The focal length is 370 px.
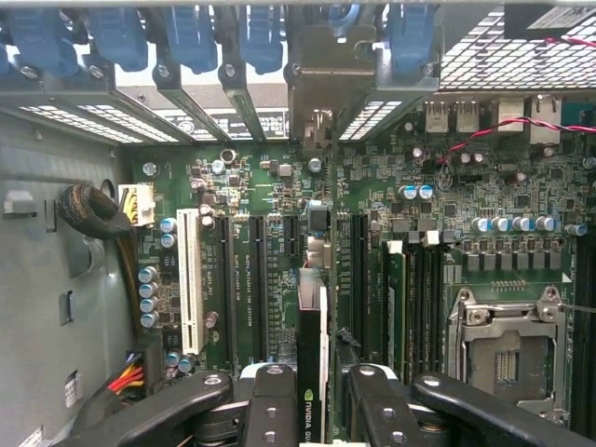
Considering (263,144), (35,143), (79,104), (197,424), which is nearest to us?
(197,424)

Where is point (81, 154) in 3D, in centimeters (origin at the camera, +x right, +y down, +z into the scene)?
(-10.7, -3.7, 18.0)

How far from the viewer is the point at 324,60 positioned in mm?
110

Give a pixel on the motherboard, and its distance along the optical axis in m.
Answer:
(270, 186), 0.224 m

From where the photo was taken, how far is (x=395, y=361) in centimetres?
22.4

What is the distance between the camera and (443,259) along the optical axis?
0.226 metres

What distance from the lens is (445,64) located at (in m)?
0.149

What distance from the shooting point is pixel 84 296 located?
18.1cm

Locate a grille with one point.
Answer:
(504, 46)

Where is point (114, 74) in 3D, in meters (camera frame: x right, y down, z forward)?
(-0.057, -0.047, 0.112)

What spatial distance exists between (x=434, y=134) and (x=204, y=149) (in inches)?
5.42

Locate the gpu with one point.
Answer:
(311, 355)

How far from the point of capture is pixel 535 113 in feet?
0.639

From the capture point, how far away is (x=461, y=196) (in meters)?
0.225

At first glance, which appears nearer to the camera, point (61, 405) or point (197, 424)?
point (197, 424)

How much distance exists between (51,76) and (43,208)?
64mm

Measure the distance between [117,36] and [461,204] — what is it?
0.200 meters

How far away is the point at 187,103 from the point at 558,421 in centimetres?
28.8

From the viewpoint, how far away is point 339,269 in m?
0.227

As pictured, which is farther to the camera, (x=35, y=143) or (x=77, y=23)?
(x=35, y=143)
